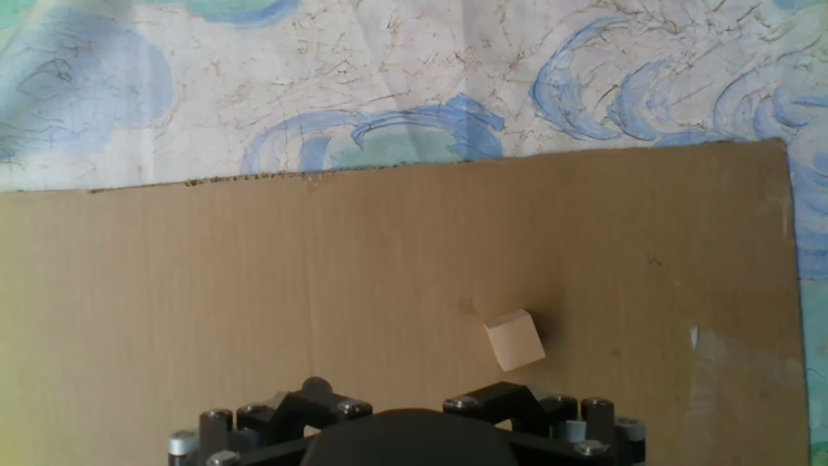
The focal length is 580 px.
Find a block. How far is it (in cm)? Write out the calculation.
Pixel: (510, 329)
Edge pixels: (505, 314), (523, 364)
Size in the image = √((523 - 505)² + (364 - 314)²) = 53 px
Physical size ≈ 3.5 cm
Distance from the camera = focal length × physical size / size in the image = 580 × 3.5 / 53 = 38.3 cm
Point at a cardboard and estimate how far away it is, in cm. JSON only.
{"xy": [197, 293], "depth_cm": 41.7}
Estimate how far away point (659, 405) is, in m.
0.421
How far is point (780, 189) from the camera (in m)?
0.426
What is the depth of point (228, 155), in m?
0.423
